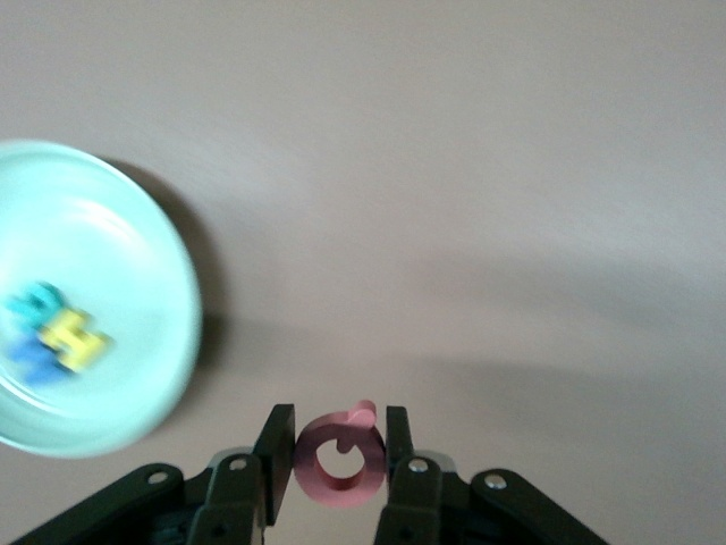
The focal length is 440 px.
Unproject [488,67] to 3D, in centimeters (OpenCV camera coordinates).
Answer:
(7.3, -12.6, 26.3)

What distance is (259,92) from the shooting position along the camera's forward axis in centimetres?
27.5

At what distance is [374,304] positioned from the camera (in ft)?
0.936

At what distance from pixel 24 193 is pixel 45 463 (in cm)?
19.4

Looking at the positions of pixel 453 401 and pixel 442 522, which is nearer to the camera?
pixel 442 522

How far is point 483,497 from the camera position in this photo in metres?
0.104

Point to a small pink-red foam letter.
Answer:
(339, 459)

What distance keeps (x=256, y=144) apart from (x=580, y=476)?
0.990 feet

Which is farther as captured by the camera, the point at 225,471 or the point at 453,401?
the point at 453,401

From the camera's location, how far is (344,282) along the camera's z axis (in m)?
0.285

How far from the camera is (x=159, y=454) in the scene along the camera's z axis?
1.018 ft

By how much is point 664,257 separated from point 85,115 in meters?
0.379

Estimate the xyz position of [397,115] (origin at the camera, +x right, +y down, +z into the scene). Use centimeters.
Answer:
(1.9, -10.0, 27.0)

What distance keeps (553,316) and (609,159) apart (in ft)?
0.331

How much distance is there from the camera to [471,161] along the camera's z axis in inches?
10.63

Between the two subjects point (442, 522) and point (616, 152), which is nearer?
point (442, 522)

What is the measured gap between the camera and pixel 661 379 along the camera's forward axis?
0.906ft

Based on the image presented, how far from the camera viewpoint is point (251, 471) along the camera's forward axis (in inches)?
4.44
